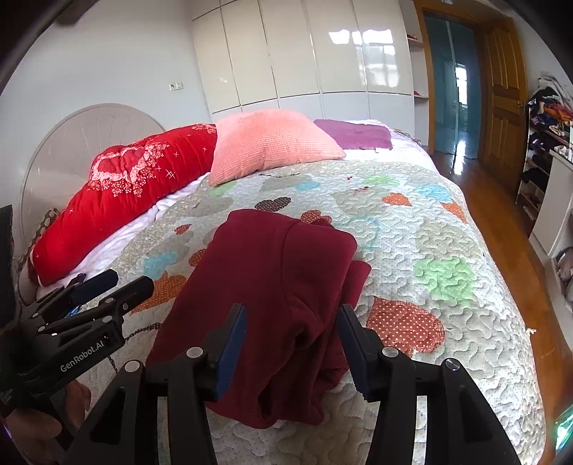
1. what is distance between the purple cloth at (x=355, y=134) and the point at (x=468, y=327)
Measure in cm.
81.0 centimetres
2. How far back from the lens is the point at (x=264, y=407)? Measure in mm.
141 millimetres
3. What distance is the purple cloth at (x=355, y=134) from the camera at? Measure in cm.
76.0 centimetres
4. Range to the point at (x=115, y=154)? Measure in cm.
57.5 centimetres
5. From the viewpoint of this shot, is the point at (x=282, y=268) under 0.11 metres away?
no
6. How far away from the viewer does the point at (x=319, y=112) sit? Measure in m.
1.729 metres
